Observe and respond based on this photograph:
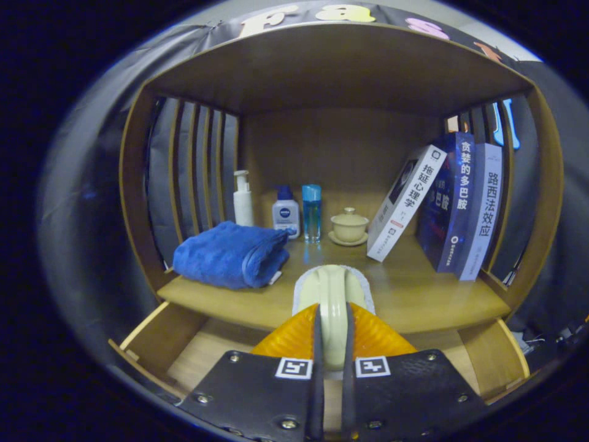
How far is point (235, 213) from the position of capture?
464 mm

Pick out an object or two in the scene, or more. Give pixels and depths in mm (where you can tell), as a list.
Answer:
- wooden drawer (163, 336)
- wooden countertop (423, 294): 218 mm
- small white bottle (285, 213): 453 mm
- folded blue towel (227, 255): 274 mm
- lidded cup (350, 225): 381 mm
- white pump bottle (242, 199): 450 mm

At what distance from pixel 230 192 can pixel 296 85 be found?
0.32 m

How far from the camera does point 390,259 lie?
335 mm

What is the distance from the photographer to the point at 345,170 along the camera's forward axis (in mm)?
461

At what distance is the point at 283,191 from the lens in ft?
1.46

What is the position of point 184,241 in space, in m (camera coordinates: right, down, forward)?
(-0.197, 0.038, 0.317)

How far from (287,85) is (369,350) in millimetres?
424

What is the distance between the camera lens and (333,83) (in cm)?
27.9

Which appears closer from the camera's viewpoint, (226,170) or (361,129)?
(361,129)

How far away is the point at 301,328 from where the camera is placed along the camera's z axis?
102 mm

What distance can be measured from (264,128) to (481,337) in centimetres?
68.7

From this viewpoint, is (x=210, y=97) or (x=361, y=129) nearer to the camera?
(x=210, y=97)

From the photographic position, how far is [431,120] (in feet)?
1.18

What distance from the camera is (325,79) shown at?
26.2 centimetres

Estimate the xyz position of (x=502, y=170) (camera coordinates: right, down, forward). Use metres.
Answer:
(0.290, -0.092, 0.162)

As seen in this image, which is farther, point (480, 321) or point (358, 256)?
point (358, 256)

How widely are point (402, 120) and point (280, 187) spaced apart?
0.35 meters
